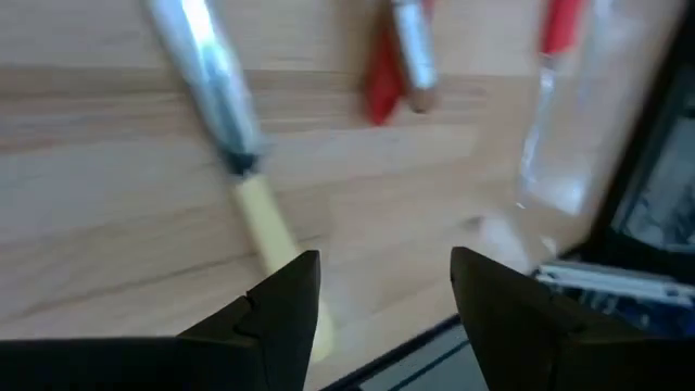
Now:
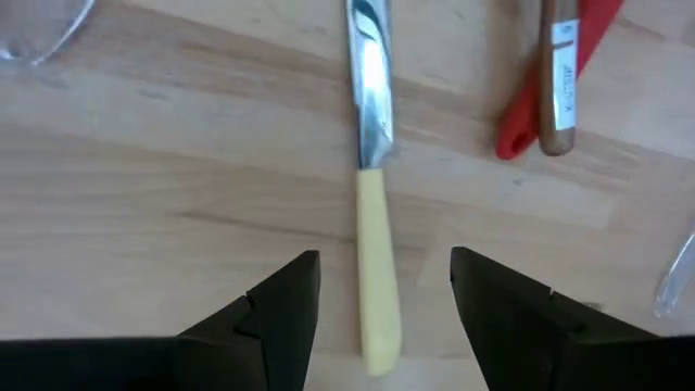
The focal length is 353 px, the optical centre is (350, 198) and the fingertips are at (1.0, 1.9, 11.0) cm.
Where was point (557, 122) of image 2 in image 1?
[420, 82]
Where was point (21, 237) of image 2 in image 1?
out of view
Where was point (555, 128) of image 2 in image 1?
[420, 89]
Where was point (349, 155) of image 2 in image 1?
[220, 171]
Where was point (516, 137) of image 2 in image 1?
[384, 101]
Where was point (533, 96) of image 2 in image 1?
[390, 57]
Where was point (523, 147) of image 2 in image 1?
[393, 109]
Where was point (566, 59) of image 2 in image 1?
[411, 15]
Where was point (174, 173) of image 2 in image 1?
out of view
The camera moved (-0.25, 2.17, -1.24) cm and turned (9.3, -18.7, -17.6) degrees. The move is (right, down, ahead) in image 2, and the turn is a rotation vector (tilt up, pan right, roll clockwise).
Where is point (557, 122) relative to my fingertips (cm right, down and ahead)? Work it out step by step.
In image 1: (420, 82)
Lens distortion: small
Corrected for the turn = (420, 82) rotated by (-9.3, 18.7, 17.6) degrees = (574, 178)
Shift in y = 178 - 122 = 56 px
Pixels from centre = 178 - 198 = -20 px
Depth = (focal length * move down - pixels from centre * move ahead) / shift = (353 * 2.17 - (-20) * (-1.24)) / 56 = (766.01 - 24.8) / 56 = 741.21 / 56 = 13.2 cm
Right of the camera = (x - centre x) * depth / focal length = (557 - 350) * 13.2 / 353 = 7.7 cm
Down from the camera = (y - centre y) * depth / focal length = (122 - 198) * 13.2 / 353 = -2.8 cm
Offset = (right, down, depth) - fingertips = (7.7, -2.8, 13.2) - (1.0, 1.9, 11.0) = (6.7, -4.7, 2.2) cm
Between the fingers? no
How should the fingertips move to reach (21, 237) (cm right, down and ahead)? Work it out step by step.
In image 1: out of view, so can't triangulate
Estimated depth: about 13.1 cm
Right of the camera: about -12.4 cm
Down from the camera: about 1.4 cm
Offset = (right, down, depth) - fingertips = (-12.4, 1.4, 13.1) - (1.0, 1.9, 11.0) = (-13.4, -0.5, 2.1) cm
Between the fingers? no
